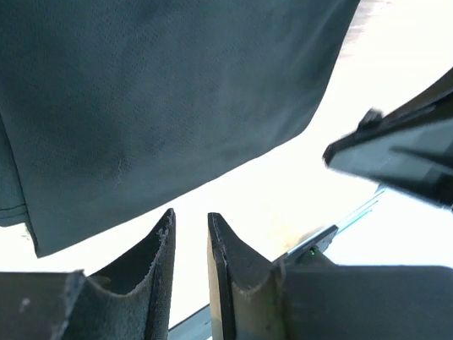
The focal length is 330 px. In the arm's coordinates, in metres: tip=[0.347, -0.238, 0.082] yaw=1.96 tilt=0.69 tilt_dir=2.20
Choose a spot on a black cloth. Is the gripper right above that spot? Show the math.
Black cloth: pixel (117, 89)
Going straight down, the gripper lands at: (129, 155)
Gap right in the picture ≈ -0.001 m
Gap up in the picture ≈ 0.039 m
Picture right, in the arm's axes = (cos(yaw), sin(yaw)) = (cos(1.96), sin(1.96)) = (-0.379, 0.925)
Picture up, in the arm's axes = (-sin(yaw), cos(yaw)) = (-0.925, -0.379)
Move = gap right · picture right + gap up · picture up = -0.001 · (-0.379, 0.925) + 0.039 · (-0.925, -0.379) = (-0.036, -0.016) m
Goal = tip + move = (0.347, -0.238) + (-0.036, -0.016) = (0.311, -0.254) m
Length of the move = √((-0.036)² + (-0.016)²) = 0.039 m
Lined up (within 0.02 m)? 0.039 ≥ 0.02, so no
